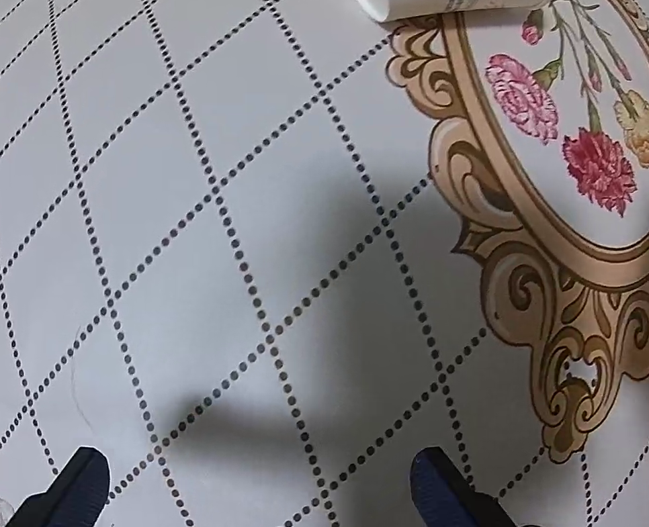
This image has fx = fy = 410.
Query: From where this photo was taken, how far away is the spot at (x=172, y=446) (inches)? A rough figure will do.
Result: 6 in
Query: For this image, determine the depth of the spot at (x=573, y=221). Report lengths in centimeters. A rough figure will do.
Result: 16 cm
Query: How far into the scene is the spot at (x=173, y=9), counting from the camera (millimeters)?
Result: 178 mm
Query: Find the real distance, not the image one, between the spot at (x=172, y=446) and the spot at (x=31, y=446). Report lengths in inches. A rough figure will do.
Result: 3 in
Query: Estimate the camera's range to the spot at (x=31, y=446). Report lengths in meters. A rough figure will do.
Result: 0.14 m
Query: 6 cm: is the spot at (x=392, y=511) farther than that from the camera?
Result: Yes
